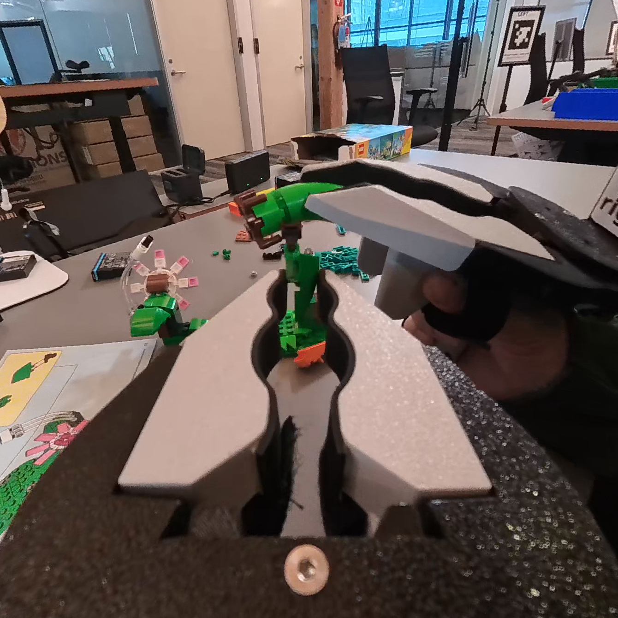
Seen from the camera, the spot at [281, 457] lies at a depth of 8.9 in.
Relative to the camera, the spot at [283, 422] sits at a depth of 9.8 in.
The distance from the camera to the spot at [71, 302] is 15.4 in.
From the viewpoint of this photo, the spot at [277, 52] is 183.6 in away.
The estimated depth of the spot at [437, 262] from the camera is 5.7 in.
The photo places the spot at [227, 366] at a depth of 3.5 in.
